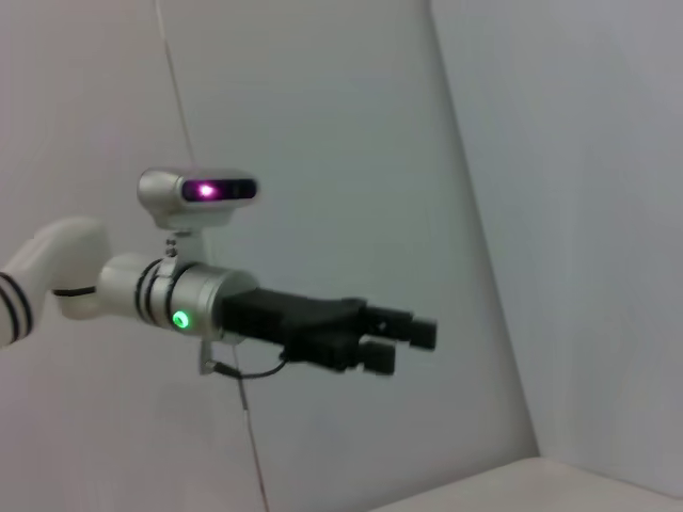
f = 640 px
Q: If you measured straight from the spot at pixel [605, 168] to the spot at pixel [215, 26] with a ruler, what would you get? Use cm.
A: 49.4
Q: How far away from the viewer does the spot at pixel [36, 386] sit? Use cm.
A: 74.7
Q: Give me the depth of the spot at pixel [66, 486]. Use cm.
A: 75.8
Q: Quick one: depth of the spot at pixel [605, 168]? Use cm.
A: 60.0
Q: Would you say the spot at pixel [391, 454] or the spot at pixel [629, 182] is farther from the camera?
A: spot at pixel [391, 454]
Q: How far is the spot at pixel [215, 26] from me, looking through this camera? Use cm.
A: 80.3
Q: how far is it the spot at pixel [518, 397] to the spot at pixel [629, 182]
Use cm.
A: 40.6
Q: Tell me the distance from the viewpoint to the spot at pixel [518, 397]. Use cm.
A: 89.0
